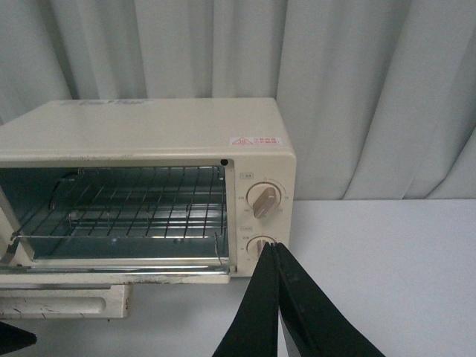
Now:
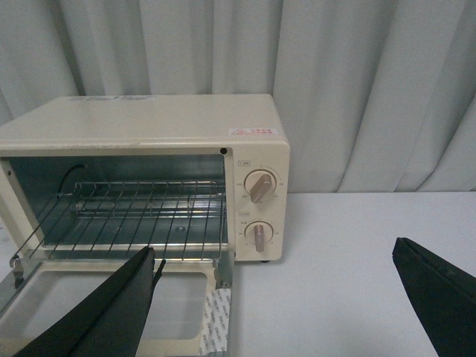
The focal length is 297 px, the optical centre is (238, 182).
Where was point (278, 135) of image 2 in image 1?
[283, 145]
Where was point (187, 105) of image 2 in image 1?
[185, 110]
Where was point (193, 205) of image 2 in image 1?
[189, 215]
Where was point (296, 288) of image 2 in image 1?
hidden
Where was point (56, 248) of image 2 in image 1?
[47, 262]
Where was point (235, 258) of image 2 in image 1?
[236, 273]
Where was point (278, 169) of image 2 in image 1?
[283, 181]
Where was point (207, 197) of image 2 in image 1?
[204, 206]
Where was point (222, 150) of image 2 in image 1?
[222, 161]
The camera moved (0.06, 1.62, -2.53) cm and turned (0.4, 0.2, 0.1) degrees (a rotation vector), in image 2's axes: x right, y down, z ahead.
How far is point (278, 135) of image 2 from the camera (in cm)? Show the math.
Same point in image 1: (283, 145)
Lens distortion: small
Corrected for the turn = (283, 145) rotated by (-0.4, -0.2, -0.1) degrees = (282, 147)
Disparity in y = 147 - 135 = 12 px
Pixels from centre = 147 - 182 = -35 px
Depth = (focal length * move down - pixels from centre * move ahead) / disparity = (297 * 1.62 - (-35) * (-2.53)) / 12 = (481.14 - 88.55) / 12 = 392.59 / 12 = 32.7 cm
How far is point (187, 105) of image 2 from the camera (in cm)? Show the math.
Same point in image 1: (185, 110)
Lens distortion: small
Corrected for the turn = (185, 110) rotated by (-0.4, -0.2, -0.1) degrees = (184, 112)
Disparity in y = 112 - 105 = 7 px, too small to triangulate
Depth: about 42.8 cm
